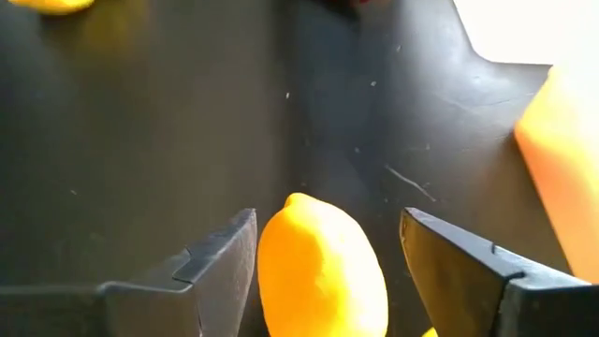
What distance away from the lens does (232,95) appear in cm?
21.9

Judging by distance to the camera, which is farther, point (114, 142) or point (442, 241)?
point (114, 142)

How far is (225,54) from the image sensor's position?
0.24 m

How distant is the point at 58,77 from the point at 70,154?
73 mm

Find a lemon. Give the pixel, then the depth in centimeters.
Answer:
(323, 272), 11.0 centimeters

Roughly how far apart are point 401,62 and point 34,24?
29.7cm

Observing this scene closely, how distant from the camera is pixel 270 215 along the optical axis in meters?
0.17

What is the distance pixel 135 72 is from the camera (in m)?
0.22

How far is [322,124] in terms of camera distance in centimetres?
21.1

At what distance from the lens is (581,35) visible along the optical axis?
0.17 m

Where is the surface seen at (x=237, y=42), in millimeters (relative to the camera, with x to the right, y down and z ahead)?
(-55, -104, 248)

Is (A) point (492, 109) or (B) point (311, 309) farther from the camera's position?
(A) point (492, 109)

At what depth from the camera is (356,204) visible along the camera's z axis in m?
0.18

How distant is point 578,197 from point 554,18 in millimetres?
220

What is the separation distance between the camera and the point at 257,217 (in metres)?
0.17

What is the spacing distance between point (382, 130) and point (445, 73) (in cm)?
8.4

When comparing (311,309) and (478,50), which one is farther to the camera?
(478,50)

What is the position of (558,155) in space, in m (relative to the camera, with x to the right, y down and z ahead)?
(0.149, -0.008, 0.177)
